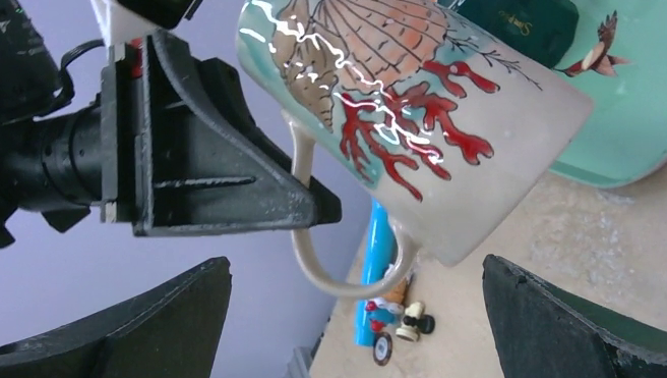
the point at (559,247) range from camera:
13.4 inches.
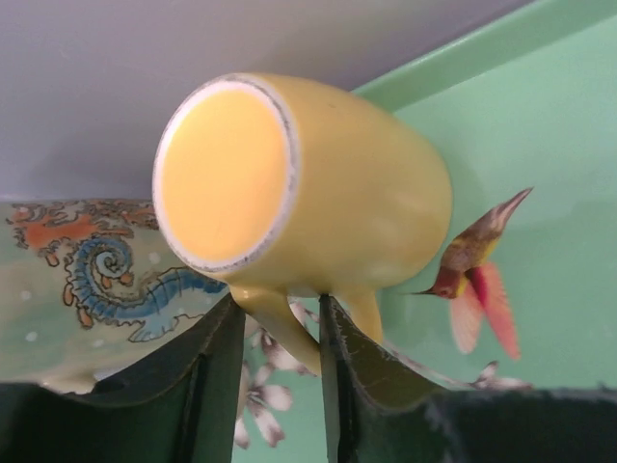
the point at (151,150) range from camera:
9.0 inches.
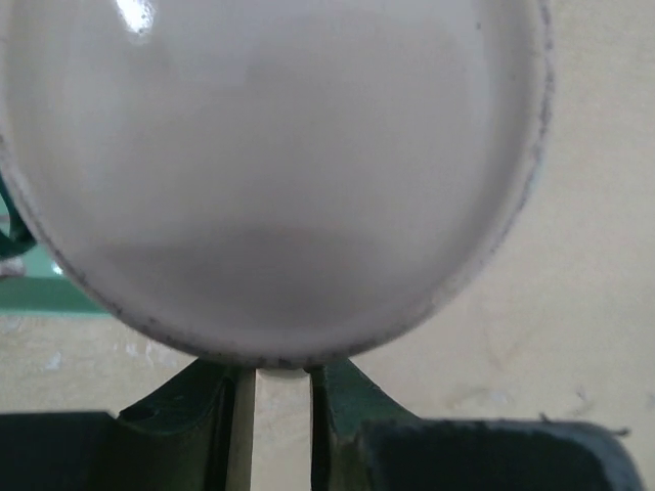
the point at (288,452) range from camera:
10.7 inches.
